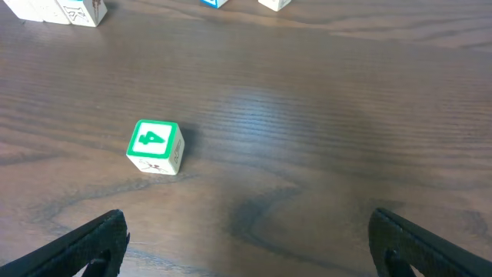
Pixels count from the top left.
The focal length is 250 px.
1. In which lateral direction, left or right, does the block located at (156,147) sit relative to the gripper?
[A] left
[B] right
[A]
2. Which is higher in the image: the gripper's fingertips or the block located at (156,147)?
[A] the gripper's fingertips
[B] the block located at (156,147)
[B]
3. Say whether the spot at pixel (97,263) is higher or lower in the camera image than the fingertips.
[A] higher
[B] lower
[B]
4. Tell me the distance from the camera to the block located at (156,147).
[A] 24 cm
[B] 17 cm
[B]
